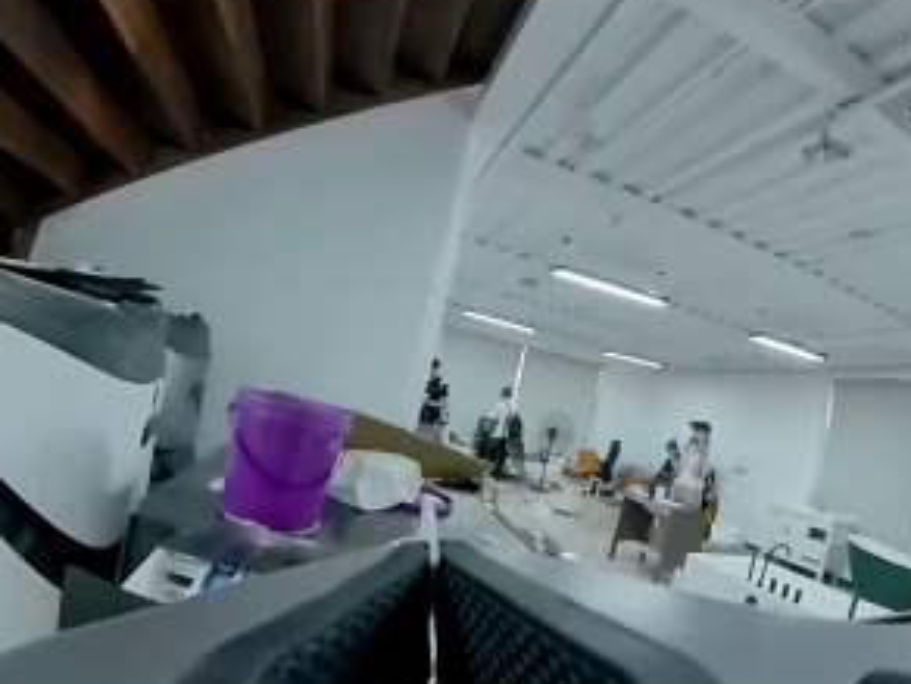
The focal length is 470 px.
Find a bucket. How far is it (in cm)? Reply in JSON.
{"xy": [288, 438], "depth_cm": 55.9}
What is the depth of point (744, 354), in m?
4.819
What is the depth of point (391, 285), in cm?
200.6
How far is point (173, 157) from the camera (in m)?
1.802
